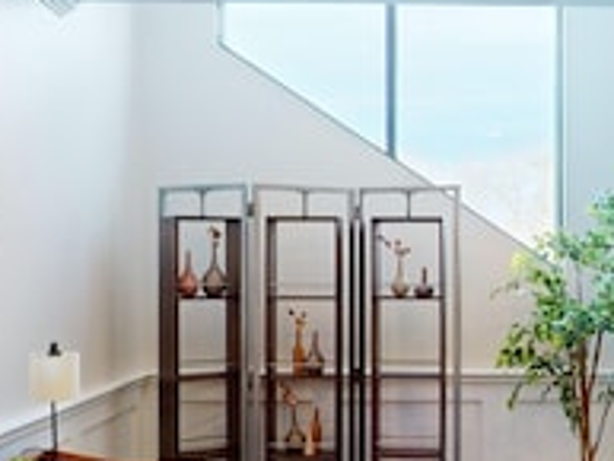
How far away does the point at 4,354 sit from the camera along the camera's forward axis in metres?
3.71

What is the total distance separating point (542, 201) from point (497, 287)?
0.54 metres

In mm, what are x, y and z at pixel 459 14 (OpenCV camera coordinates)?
(860, -1194, 5778)

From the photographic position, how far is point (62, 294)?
4473 mm

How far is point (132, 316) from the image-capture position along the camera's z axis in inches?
222

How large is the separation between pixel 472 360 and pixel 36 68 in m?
2.68

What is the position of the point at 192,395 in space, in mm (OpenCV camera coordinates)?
(-586, 881, 5608)

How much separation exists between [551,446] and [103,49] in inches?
120

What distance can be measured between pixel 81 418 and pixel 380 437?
156cm

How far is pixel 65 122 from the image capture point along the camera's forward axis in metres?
4.57

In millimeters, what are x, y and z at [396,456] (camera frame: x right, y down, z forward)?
(459, 1141, 5203)

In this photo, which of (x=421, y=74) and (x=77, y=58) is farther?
(x=421, y=74)

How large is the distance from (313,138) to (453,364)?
1.43 m

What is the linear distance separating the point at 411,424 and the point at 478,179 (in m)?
1.38

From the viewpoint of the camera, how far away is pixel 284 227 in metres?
5.67

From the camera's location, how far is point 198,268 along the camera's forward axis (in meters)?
5.62

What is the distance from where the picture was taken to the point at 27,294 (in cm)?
400

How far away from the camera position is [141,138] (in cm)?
577

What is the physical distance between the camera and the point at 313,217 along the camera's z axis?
5.28 meters

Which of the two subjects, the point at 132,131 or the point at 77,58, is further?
the point at 132,131
